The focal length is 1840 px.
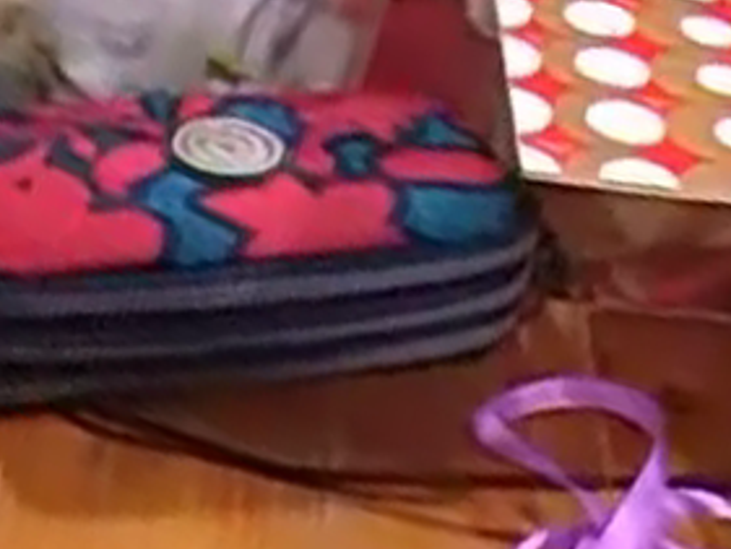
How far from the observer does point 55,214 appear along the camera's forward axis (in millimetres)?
516

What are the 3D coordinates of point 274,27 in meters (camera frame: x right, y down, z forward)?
(-0.031, -0.083, 0.621)

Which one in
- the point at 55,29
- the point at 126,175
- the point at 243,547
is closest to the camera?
the point at 243,547

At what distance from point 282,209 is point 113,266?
5.5cm

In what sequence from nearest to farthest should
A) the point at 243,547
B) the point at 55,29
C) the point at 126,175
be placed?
the point at 243,547, the point at 126,175, the point at 55,29

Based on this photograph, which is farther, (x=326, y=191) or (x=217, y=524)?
(x=326, y=191)

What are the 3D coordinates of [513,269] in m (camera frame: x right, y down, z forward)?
(0.044, -0.002, 0.552)

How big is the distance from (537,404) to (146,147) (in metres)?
0.138

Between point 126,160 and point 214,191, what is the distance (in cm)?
3.1

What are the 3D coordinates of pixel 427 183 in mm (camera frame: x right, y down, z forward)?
(19, -27, 557)

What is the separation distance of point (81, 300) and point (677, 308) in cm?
20.9

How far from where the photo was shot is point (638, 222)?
0.601 meters

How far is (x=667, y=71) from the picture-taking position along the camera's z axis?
527mm

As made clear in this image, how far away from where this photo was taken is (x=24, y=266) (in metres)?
0.507

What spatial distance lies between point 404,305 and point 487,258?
0.028 meters

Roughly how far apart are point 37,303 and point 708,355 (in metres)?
0.217

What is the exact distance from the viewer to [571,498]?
0.503m

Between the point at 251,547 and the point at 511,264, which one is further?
the point at 511,264

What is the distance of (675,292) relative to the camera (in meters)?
0.616

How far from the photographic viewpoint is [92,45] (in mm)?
609

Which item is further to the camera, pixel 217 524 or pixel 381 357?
pixel 381 357

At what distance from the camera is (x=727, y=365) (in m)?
0.589

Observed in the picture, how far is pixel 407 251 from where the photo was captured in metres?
0.534
